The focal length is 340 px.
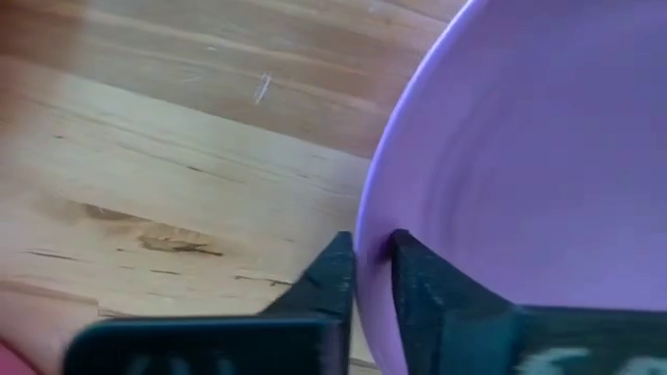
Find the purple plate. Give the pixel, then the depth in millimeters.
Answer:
[542, 146], 102 millimeters

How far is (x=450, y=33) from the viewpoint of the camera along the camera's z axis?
0.09m

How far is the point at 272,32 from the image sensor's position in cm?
9.5

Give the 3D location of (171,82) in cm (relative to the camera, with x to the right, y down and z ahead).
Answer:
(-5.1, -3.2, 10.1)

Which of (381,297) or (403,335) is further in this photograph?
(381,297)

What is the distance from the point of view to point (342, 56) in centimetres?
9.8

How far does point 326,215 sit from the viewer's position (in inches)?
4.65

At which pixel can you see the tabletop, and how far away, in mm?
(156, 135), 108 mm

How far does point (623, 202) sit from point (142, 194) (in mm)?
160

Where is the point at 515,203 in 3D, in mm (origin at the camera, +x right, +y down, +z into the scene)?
(57, 5, 109)

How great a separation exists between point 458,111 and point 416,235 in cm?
4.1

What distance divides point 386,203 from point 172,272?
87 millimetres

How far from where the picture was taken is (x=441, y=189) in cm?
10.8

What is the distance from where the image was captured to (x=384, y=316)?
0.12 metres

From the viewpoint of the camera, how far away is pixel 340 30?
0.311ft

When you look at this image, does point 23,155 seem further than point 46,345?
No

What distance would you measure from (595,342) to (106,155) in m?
0.13

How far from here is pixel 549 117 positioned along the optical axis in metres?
0.10

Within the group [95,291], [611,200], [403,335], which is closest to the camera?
[403,335]
